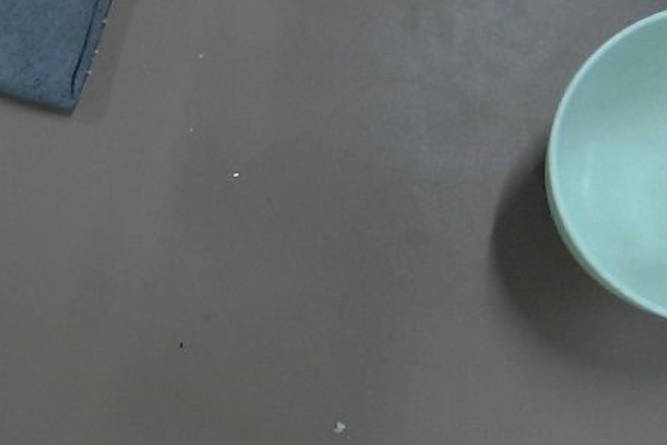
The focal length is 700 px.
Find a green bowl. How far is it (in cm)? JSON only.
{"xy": [640, 142], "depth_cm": 32.2}
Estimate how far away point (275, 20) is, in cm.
36.5
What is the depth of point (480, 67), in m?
0.348
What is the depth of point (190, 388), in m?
0.354
